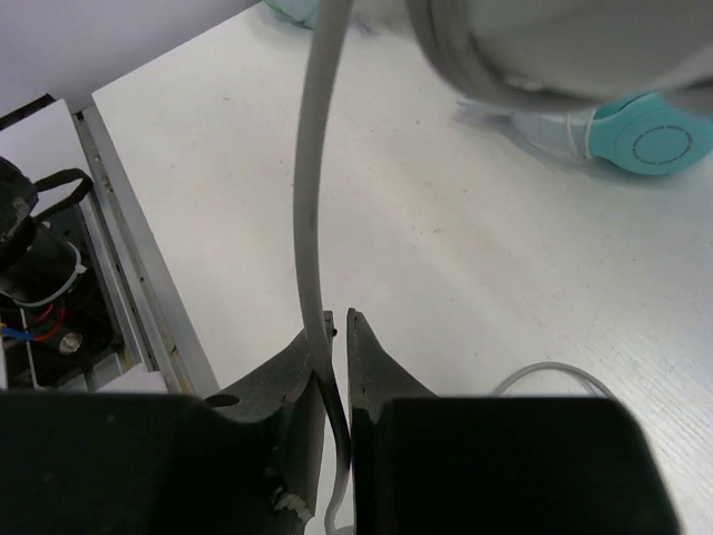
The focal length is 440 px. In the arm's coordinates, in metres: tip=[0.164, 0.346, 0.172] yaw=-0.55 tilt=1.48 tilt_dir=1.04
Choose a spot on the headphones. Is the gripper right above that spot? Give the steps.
Headphones: pixel (642, 134)
Spot straight below the gripper: (394, 434)
Gap right in the picture ≈ 0.184 m
Gap up in the picture ≈ 0.175 m
Picture right, in the arm's axes = (cos(yaw), sin(yaw)) = (cos(-0.55), sin(-0.55)) = (0.853, -0.523)
Picture up, in the arm's axes = (-sin(yaw), cos(yaw)) = (0.523, 0.853)
Move = gap right · picture right + gap up · picture up = 0.184 · (0.853, -0.523) + 0.175 · (0.523, 0.853) = (0.248, 0.053) m
New position = tip + move = (0.164, 0.346) + (0.248, 0.053) = (0.412, 0.399) m
Distance to move = √(0.248² + 0.053²) = 0.254 m
Lined up (within 0.02 m)? 0.254 ≥ 0.02, so no
